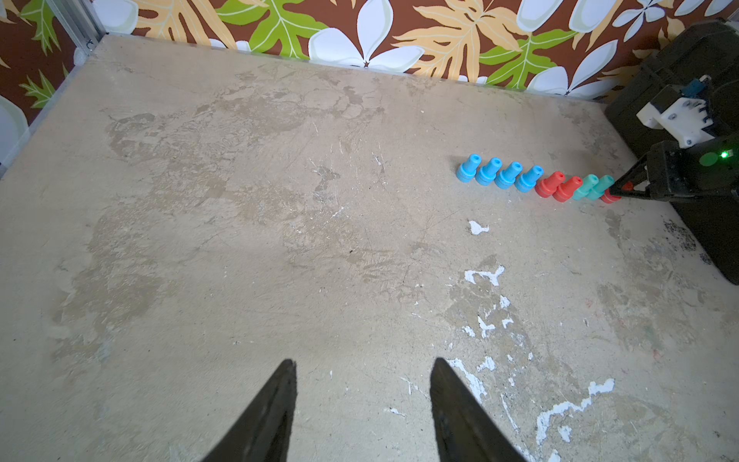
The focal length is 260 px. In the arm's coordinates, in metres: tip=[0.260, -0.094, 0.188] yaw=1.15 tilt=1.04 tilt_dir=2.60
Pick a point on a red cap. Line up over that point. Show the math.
Red cap: pixel (547, 185)
Going straight down, the gripper lands at: (330, 390)
Gap right in the image: about 0.319 m
Gap up in the image: about 0.258 m
Image right, in the arm's axes = (cos(yaw), sin(yaw)) = (cos(1.15), sin(1.15)) = (0.408, 0.913)
Image up, in the arm's axes = (-sin(yaw), cos(yaw)) = (-0.913, 0.408)
Move = gap right * image right + gap up * image up = 0.319 * (0.408, 0.913) + 0.258 * (-0.913, 0.408) = (-0.105, 0.397) m
Target = tip + move = (0.260, -0.094) + (-0.105, 0.397) = (0.155, 0.303) m
Length of the move = sqrt((-0.105)^2 + 0.397^2) = 0.411 m
Lined up already (within 0.02 m)? 0.411 >= 0.02, so no
